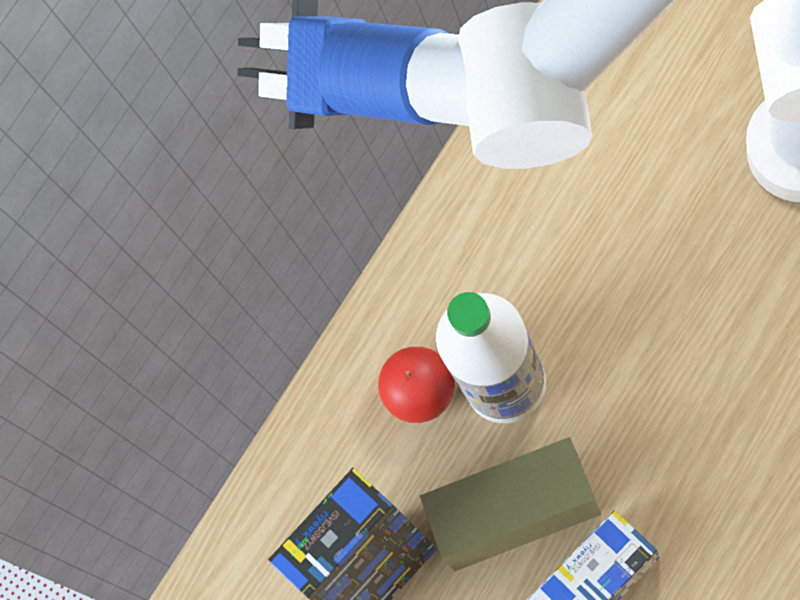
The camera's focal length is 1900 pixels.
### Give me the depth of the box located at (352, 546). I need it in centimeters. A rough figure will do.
Maybe 133 cm.

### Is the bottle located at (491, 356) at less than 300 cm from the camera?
yep

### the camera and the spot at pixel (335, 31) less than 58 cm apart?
nope

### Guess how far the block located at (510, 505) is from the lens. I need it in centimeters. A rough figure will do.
Around 145 cm.

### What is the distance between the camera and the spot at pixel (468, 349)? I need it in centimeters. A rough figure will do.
138 cm or so.

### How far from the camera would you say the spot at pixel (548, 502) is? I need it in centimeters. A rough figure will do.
Maybe 144 cm.

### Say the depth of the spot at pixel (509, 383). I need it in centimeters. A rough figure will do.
143 cm, roughly.

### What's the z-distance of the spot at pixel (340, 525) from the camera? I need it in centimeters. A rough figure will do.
Estimated at 134 cm.

